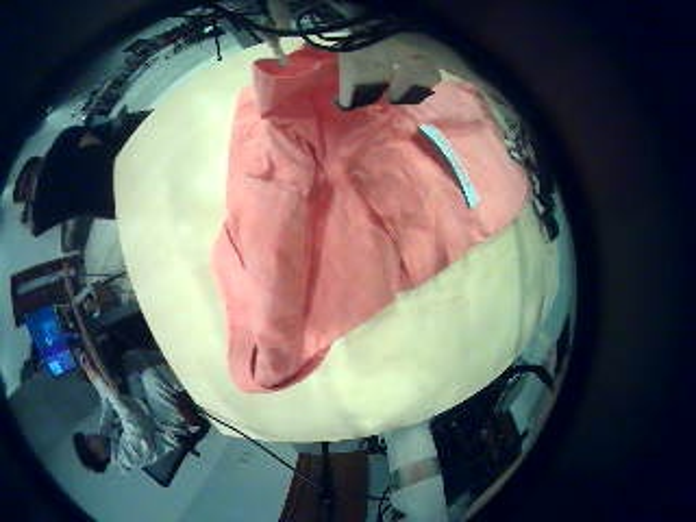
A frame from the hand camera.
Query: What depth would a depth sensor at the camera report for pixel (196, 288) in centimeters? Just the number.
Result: 21
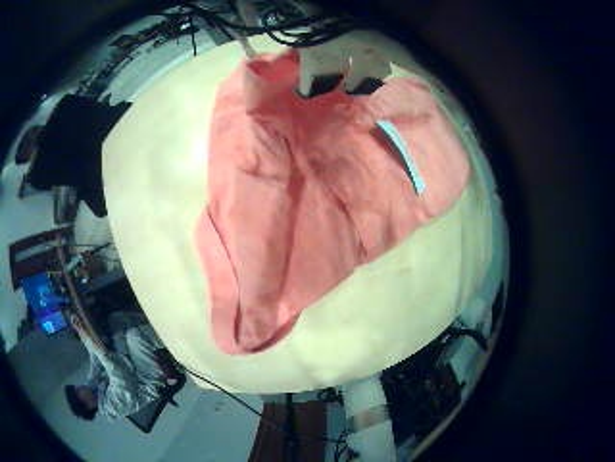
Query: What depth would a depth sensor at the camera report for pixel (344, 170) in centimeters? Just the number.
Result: 11
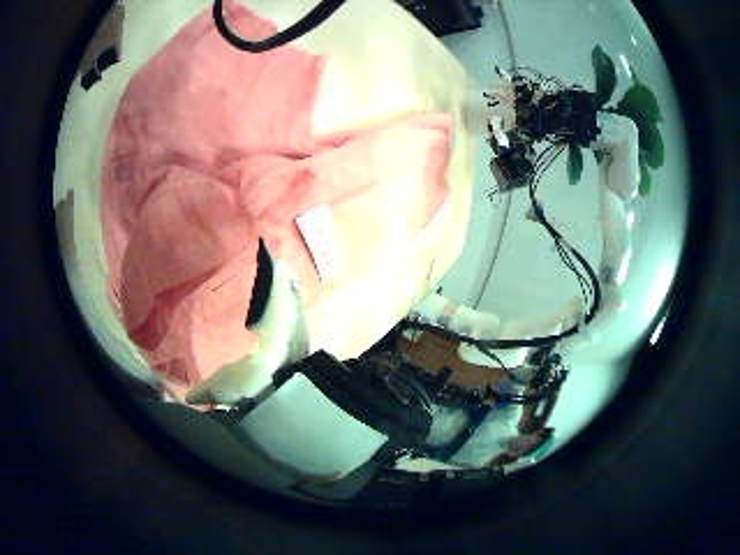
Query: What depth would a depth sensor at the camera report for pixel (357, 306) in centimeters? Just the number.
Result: 28
